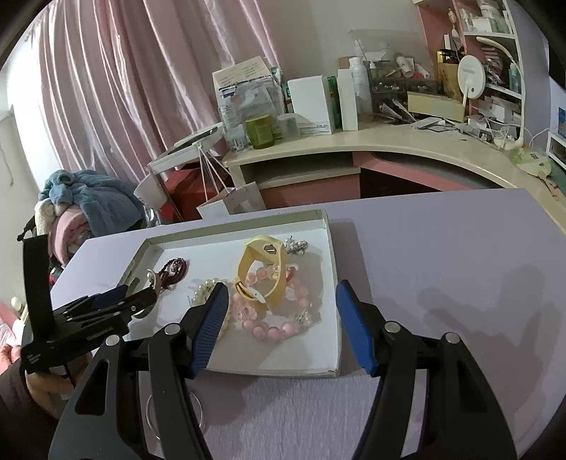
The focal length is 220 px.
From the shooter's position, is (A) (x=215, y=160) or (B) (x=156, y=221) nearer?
(A) (x=215, y=160)

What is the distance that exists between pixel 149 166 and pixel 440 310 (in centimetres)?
77.8

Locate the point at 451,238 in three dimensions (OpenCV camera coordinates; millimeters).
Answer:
(204, 10, 206)

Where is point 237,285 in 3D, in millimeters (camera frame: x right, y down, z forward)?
(-42, 52, 199)

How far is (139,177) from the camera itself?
101.4cm

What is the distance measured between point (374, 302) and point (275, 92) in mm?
642

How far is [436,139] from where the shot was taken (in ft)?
1.505

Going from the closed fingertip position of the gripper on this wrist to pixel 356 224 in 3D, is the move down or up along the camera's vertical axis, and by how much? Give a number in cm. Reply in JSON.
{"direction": "up", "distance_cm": 4.4}

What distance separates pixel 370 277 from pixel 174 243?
28.8 cm

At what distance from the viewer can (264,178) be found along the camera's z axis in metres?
0.659

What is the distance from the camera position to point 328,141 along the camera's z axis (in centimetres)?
57.2

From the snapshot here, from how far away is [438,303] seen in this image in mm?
158

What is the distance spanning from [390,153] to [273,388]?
59.3 cm

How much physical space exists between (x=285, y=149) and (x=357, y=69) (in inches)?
17.39

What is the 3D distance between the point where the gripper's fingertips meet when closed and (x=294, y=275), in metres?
0.095

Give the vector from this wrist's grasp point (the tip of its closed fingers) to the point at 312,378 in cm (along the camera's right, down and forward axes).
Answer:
(2.3, 8.2, 1.5)

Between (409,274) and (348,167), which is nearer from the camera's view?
(409,274)

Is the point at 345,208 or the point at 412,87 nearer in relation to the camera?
the point at 345,208

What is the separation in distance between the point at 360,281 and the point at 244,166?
1.713ft

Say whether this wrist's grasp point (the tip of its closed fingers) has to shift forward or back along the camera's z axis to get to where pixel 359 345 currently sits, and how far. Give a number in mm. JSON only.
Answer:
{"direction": "back", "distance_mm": 54}

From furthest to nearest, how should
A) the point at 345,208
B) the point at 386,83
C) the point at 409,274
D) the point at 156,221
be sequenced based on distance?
1. the point at 156,221
2. the point at 386,83
3. the point at 345,208
4. the point at 409,274

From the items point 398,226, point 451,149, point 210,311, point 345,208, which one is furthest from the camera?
point 451,149

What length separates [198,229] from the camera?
1.003 ft

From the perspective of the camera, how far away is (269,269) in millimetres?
235

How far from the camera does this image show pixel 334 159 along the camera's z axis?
2.120 feet

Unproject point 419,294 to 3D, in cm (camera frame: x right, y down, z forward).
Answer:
(13.1, 6.1, 17.2)

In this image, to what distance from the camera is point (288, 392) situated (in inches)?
5.46
